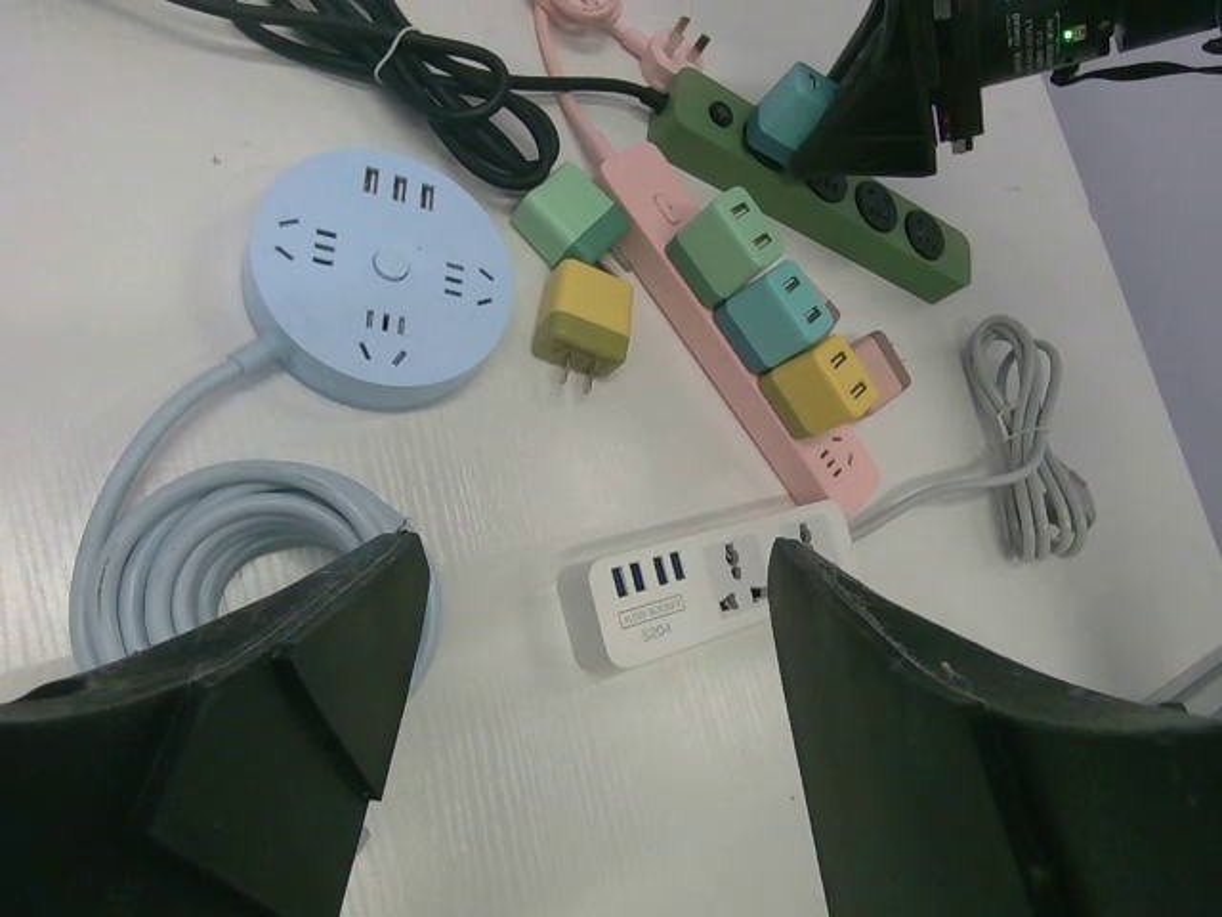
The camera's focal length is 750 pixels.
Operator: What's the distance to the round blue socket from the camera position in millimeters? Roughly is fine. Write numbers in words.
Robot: three hundred three millimetres
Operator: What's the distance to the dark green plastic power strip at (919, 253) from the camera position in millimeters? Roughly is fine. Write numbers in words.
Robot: four hundred ninety-one millimetres
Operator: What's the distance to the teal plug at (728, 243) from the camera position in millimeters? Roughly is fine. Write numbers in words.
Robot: three hundred fifty-one millimetres
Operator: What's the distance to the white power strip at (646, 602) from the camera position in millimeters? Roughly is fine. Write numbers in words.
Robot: three hundred twenty-six millimetres
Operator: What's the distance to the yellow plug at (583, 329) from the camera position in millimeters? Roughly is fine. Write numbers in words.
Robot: three hundred forty-eight millimetres
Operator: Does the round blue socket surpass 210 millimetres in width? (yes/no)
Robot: no
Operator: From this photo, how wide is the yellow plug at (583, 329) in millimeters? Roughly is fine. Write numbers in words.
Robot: forty-four millimetres
